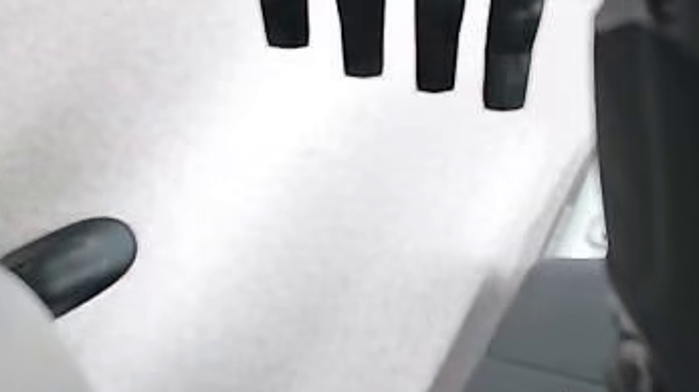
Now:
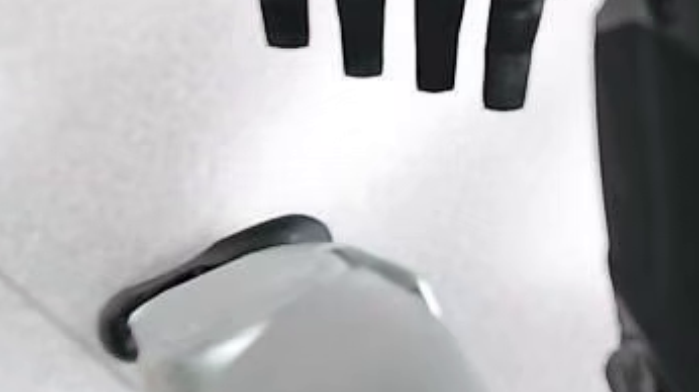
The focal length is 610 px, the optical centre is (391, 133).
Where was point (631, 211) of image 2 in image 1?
on the gripper
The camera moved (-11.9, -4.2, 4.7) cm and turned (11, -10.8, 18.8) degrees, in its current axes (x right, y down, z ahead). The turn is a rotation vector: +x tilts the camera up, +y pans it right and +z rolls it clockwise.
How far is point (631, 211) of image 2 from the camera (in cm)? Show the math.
Match in image 1: it moves with the camera, so can't triangulate
Depth by eye ≈ 7.1 cm
